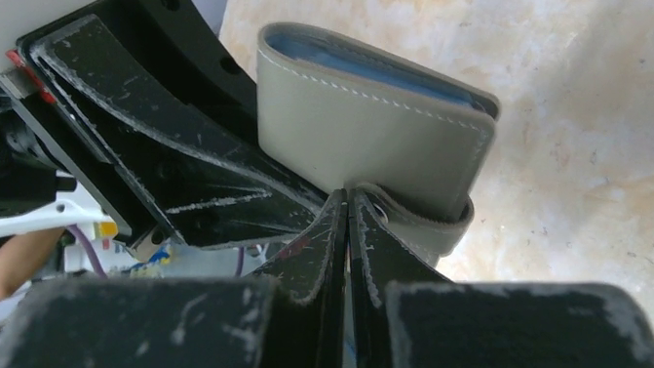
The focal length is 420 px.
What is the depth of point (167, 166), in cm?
16.7
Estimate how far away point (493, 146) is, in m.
0.250
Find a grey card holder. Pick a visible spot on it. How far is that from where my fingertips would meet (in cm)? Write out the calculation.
Where the fingertips would meet: pixel (350, 197), depth ≈ 14.9 cm
Grey card holder: pixel (368, 121), depth ≈ 11.9 cm
Ahead = object depth - fingertip depth = 11.9 - 14.9 = -3.0 cm
Right of the fingertips ≈ 0.6 cm
Down from the fingertips ≈ -2.6 cm
Distance = √(ahead² + right² + down²) = √((-3.0)² + 0.6² + (-2.6)²) = 4.0 cm
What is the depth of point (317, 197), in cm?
15.1
